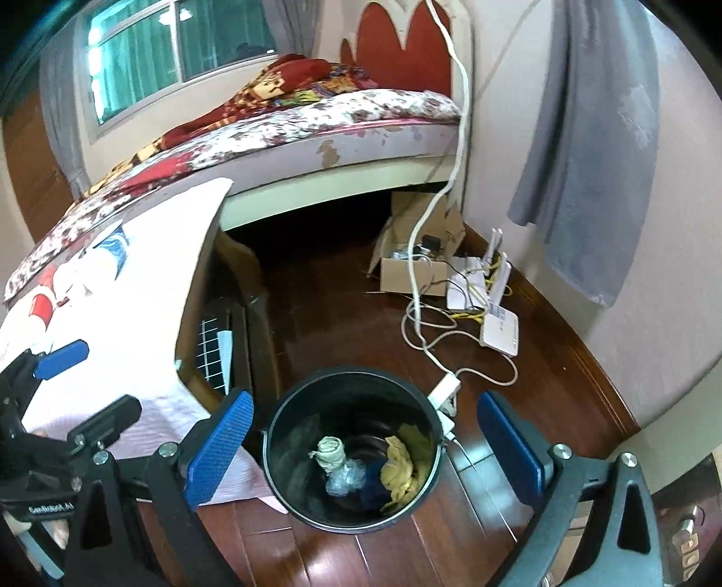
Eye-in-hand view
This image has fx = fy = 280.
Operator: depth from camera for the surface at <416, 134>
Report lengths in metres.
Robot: 0.681 m
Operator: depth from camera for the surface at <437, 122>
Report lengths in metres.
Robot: 0.670 m
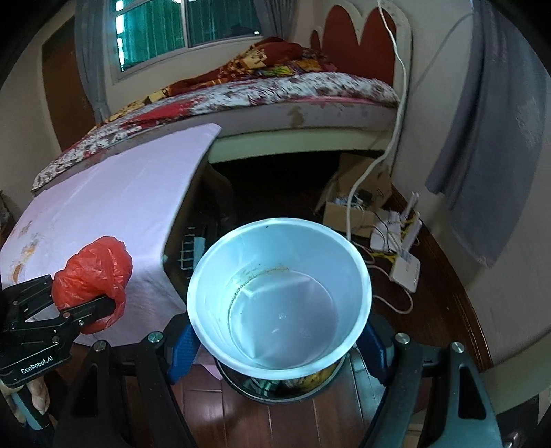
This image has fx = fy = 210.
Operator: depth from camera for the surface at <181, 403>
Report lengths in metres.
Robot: 0.415 m
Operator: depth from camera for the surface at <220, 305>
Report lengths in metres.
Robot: 0.114 m
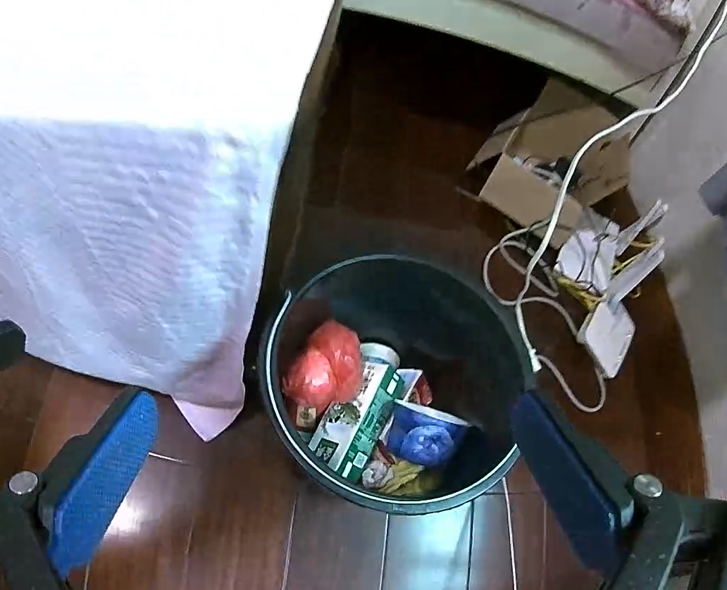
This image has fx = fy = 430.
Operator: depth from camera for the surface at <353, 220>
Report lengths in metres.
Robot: 0.752 m
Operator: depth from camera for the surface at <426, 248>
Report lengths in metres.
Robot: 0.753 m
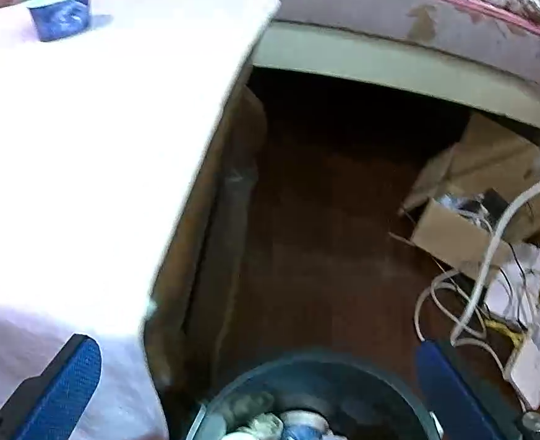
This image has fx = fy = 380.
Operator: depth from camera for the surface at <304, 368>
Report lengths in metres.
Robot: 0.359 m
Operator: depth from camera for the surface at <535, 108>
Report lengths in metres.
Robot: 0.661 m
